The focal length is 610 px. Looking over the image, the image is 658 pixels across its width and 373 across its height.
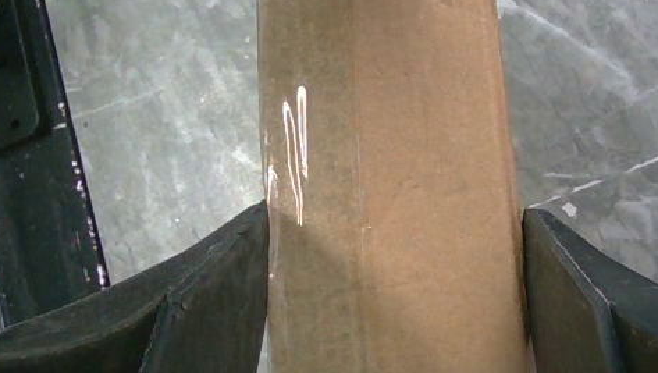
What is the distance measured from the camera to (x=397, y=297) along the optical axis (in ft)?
0.450

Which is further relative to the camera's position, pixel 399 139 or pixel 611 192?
pixel 611 192

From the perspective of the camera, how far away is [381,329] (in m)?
0.137

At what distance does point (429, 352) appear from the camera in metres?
0.135

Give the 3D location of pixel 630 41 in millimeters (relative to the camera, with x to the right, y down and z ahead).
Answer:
(164, -79, 304)

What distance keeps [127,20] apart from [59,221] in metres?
0.126

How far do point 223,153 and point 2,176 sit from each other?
0.137 m

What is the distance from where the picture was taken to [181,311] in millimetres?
96

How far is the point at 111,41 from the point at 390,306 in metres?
0.312

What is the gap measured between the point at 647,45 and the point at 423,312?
0.809 ft

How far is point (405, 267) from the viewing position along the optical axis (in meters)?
0.138

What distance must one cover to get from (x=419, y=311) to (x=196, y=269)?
0.053 meters

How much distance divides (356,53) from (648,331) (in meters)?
0.097

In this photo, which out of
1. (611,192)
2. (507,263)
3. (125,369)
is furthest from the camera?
(611,192)

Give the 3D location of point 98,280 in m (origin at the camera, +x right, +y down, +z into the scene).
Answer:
(-0.128, 0.052, 0.370)

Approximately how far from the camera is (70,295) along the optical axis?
37.2 cm

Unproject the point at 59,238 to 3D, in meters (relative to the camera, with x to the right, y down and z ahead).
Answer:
(-0.153, 0.029, 0.378)

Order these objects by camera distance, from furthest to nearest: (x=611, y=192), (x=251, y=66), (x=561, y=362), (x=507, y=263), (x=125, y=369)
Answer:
(x=251, y=66) → (x=611, y=192) → (x=507, y=263) → (x=561, y=362) → (x=125, y=369)

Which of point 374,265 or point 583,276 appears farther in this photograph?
point 374,265

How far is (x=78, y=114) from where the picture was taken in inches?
15.26

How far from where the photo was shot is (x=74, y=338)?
7.6 centimetres

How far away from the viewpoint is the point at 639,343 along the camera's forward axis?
67 mm

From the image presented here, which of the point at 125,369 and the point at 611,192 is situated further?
the point at 611,192
